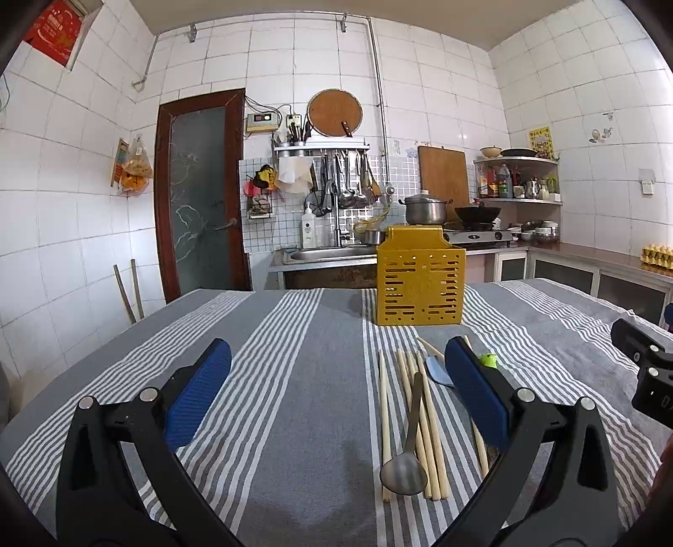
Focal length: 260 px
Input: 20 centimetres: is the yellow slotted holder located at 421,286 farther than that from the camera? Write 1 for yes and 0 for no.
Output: 1
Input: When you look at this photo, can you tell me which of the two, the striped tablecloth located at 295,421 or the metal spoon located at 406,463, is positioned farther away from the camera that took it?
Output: The striped tablecloth.
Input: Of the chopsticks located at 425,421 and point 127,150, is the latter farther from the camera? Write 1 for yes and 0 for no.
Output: 1
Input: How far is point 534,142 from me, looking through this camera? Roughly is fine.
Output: 152 centimetres.
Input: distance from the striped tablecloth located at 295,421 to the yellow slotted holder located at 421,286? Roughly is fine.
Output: 29 centimetres.
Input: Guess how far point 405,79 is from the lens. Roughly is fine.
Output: 155 centimetres.
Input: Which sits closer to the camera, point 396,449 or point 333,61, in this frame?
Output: Point 396,449.
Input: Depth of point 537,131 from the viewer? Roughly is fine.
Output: 145 centimetres.
